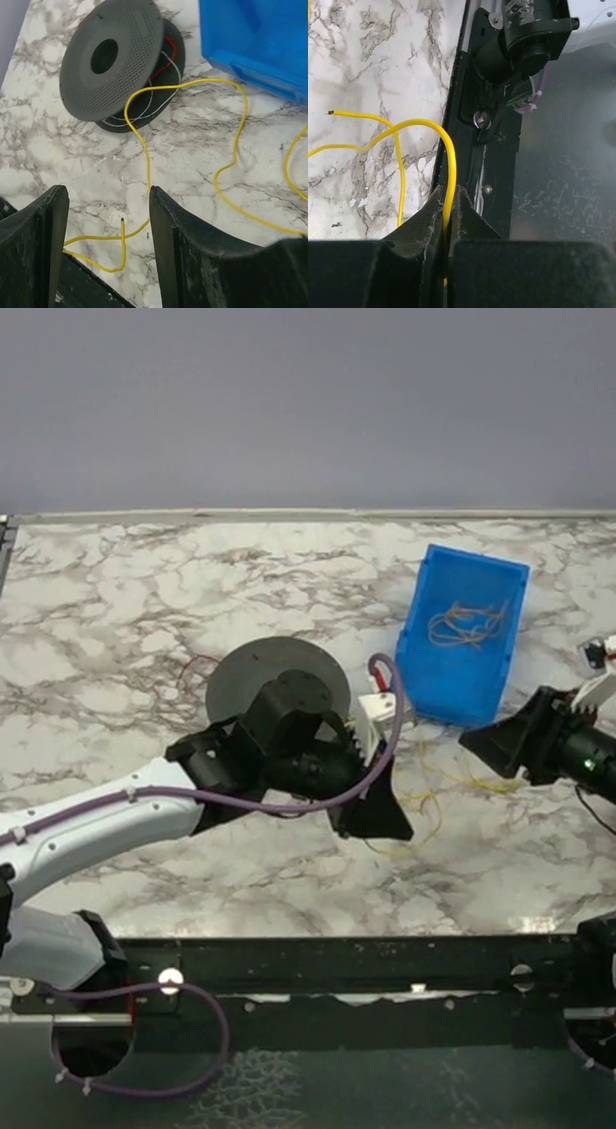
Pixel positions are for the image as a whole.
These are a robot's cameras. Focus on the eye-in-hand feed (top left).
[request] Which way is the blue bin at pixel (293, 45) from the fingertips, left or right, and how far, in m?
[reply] 0.198 metres to the right
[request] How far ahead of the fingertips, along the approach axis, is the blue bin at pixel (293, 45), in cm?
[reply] 20.5 centimetres
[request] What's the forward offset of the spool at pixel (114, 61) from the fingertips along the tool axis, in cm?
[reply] 29.7 centimetres
